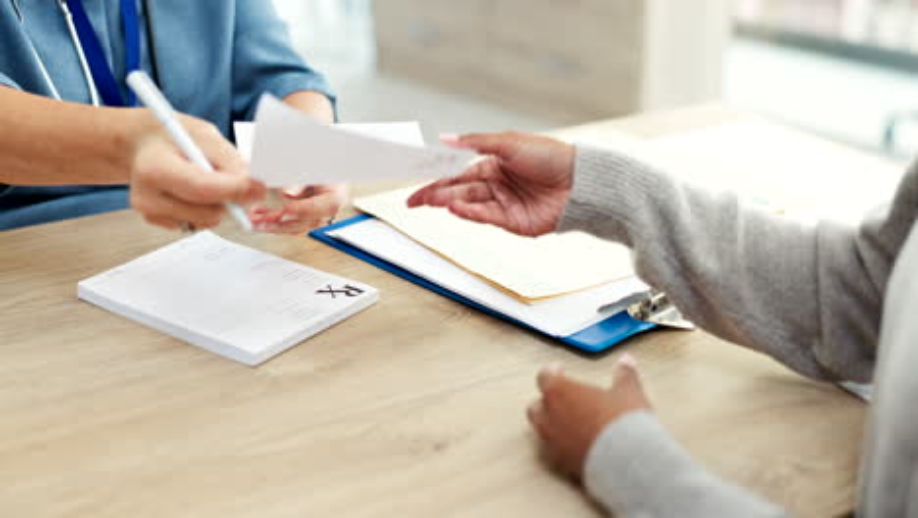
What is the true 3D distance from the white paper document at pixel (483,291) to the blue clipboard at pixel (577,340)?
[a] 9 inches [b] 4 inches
b

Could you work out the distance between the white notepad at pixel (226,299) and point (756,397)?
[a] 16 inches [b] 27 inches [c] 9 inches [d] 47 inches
a

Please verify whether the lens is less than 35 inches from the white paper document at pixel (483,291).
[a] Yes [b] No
b

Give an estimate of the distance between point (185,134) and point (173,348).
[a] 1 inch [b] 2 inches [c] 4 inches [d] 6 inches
d

